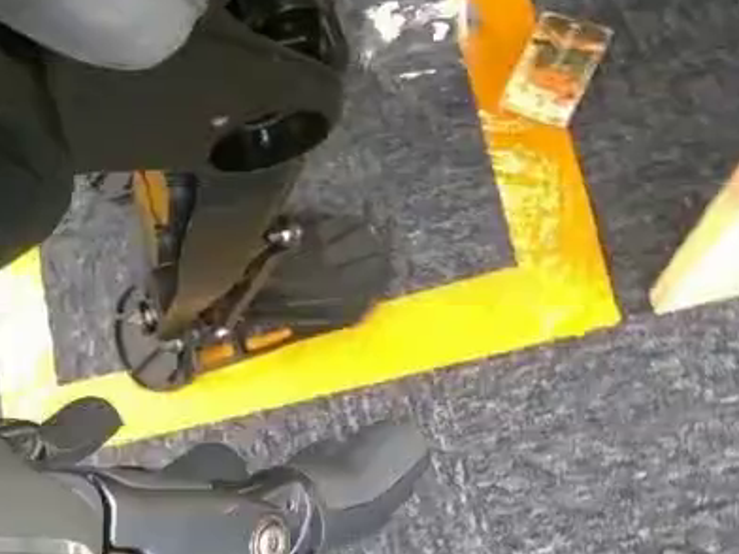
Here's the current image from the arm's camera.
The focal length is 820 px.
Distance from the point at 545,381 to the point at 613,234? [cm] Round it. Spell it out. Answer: twelve centimetres
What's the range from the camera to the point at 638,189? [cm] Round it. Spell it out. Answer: sixty-six centimetres
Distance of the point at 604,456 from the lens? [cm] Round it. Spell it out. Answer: sixty-three centimetres
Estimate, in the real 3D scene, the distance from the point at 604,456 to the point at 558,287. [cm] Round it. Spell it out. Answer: thirteen centimetres
